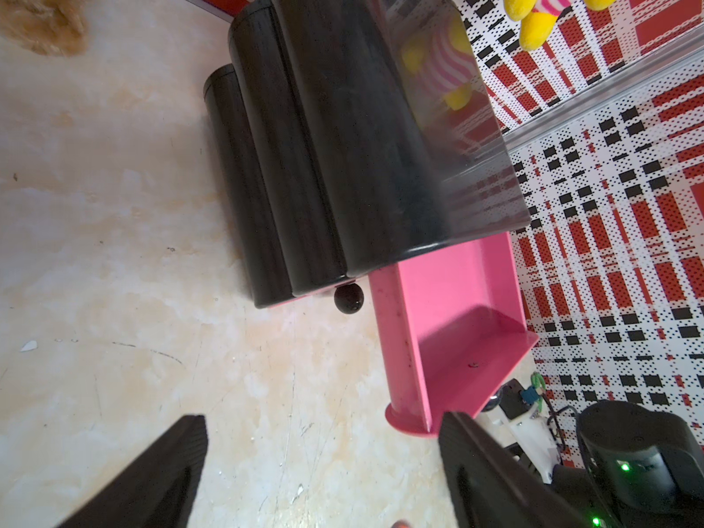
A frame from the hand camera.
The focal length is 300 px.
the round black knob at (349, 295) L-R distance from jaws	Right by 29 mm
the round black knob at (349, 295) z-depth	297 mm
